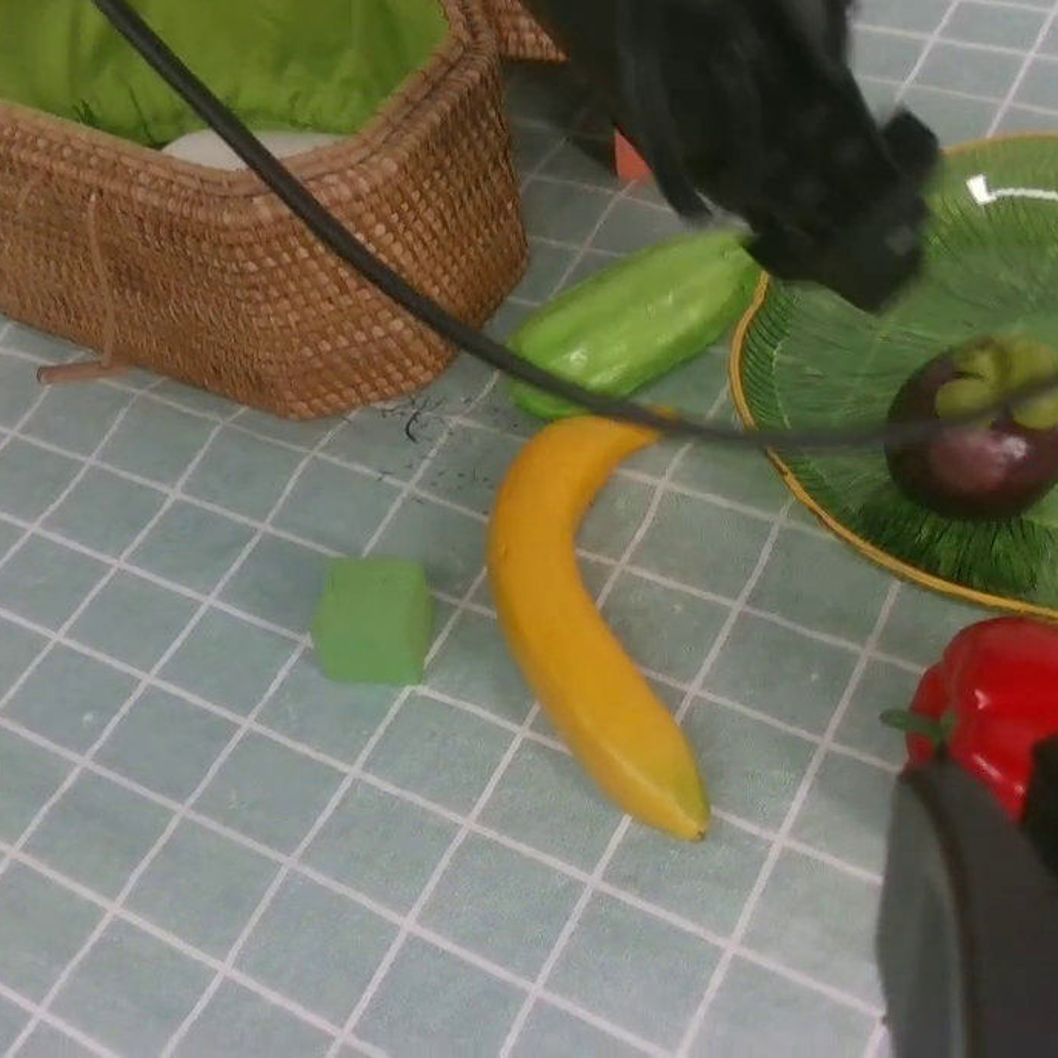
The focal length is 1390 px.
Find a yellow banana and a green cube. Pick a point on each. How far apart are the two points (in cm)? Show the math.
Yellow banana: at (611, 717), depth ~ 45.9 cm
Green cube: at (379, 606), depth ~ 49.9 cm
Offset in the image plane ~ 8.6 cm
Depth offset = 49.9 - 45.9 = 4.0 cm
Distance = sqrt(offset in the image plane**2 + depth offset**2) = sqrt(8.6**2 + 4.0**2) = 9.5 cm
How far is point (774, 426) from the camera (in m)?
0.532
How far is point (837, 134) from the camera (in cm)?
34.2
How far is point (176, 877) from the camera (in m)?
0.483
